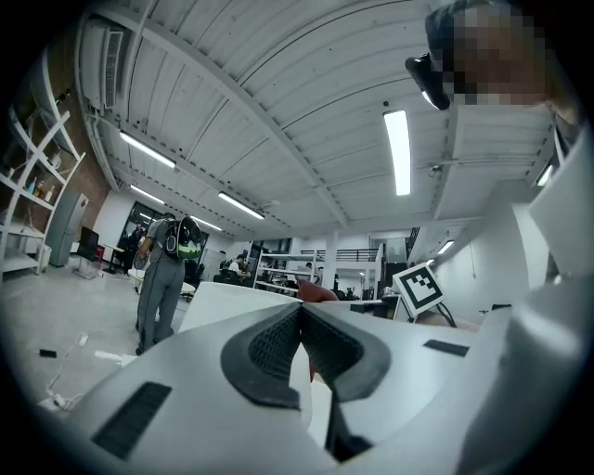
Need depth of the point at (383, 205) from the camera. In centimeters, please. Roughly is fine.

260 centimeters from the camera.

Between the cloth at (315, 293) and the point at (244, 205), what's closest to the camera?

The cloth at (315, 293) is closer.

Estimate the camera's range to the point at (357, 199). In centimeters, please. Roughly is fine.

It's 266 centimeters away.

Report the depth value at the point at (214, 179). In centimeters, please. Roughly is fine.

Somewhere near 275 centimeters.

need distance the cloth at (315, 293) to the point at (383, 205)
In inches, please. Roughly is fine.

Estimated: 120 inches.

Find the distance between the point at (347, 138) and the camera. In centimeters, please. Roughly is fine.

I'd estimate 152 centimeters.

